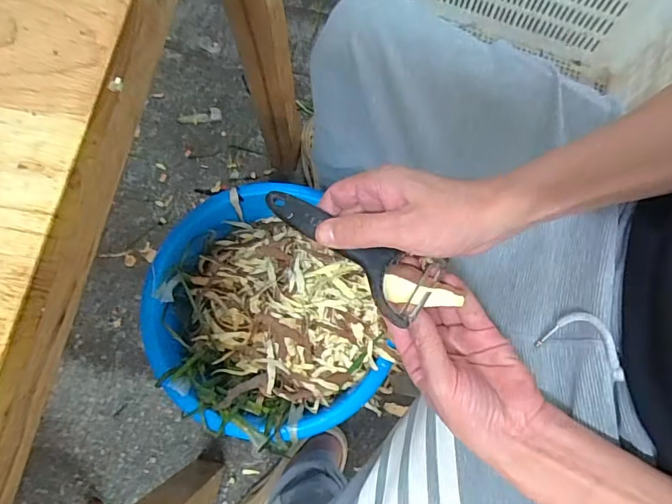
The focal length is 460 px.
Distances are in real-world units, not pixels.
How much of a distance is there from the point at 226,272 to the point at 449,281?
0.456m

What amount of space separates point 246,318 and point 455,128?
0.412 m

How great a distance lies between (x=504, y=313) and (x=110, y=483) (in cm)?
81.8

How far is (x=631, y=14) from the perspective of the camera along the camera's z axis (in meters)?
0.938

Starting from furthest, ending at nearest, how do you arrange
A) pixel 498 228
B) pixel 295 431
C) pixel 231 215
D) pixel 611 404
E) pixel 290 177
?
pixel 290 177, pixel 231 215, pixel 295 431, pixel 611 404, pixel 498 228

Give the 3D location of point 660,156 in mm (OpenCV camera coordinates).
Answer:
(212, -62, 300)

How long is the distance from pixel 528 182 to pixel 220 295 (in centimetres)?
51.7

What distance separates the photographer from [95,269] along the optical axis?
3.099ft

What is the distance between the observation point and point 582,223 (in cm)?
37.8

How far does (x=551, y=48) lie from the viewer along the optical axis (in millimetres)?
1076

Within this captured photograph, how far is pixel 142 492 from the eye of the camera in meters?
0.857

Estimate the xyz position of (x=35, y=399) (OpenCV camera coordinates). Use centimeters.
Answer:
(-17.0, 8.3, 26.1)

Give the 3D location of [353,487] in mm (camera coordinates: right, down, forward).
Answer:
(16, 215, 421)

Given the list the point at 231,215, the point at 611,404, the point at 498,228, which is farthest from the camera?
the point at 231,215

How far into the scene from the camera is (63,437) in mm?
882

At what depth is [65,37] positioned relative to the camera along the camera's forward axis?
0.227 metres

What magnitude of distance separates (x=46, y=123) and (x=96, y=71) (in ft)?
0.112

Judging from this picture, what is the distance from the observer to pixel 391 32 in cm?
46.0

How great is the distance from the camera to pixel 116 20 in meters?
0.229

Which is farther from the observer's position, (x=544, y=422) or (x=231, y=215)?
(x=231, y=215)

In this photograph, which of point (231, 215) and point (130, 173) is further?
point (130, 173)

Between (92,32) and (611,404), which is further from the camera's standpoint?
(611,404)

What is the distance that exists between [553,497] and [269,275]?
47.0cm
